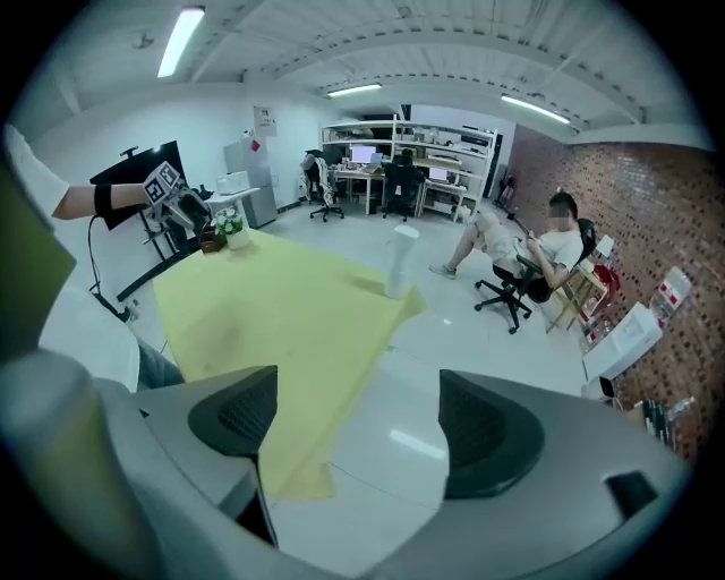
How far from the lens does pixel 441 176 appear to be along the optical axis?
2.74m

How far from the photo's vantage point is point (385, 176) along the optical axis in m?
2.74

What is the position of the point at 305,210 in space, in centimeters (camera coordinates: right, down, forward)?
(-112.9, -170.7, 352.6)

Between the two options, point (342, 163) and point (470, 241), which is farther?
point (342, 163)

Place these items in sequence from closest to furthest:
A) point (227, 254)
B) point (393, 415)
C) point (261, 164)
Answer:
point (227, 254), point (393, 415), point (261, 164)

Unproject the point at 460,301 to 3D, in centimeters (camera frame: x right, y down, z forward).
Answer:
(100.6, 14.3, 150.2)

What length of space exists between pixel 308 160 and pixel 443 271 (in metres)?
2.48

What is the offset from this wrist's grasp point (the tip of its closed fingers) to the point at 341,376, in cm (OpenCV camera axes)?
(-2.2, 12.3, 20.6)

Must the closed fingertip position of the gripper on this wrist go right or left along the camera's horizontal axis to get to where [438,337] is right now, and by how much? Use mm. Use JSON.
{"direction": "right", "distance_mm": 648}

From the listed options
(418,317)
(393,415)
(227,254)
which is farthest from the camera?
(418,317)

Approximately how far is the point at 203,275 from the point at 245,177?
2061 millimetres

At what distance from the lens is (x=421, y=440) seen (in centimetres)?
71.7

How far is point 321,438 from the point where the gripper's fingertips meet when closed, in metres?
0.24

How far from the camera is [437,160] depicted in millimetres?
2729

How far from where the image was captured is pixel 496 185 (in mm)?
5646

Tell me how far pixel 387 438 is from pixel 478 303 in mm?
1450

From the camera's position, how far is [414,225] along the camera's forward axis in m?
2.88

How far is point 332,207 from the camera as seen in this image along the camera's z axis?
10.341 feet

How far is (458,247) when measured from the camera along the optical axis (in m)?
1.56

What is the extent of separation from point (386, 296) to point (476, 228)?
4.686 feet

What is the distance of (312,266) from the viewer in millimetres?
580

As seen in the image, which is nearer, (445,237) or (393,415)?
(393,415)

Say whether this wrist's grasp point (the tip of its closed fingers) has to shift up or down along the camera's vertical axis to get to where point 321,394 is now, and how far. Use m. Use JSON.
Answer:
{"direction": "down", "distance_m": 0.147}

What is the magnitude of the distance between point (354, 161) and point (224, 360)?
4.18 m

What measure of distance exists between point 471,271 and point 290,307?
217.2cm

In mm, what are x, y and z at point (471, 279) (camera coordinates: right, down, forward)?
(1341, -92, 1768)

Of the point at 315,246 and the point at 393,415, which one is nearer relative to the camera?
the point at 393,415
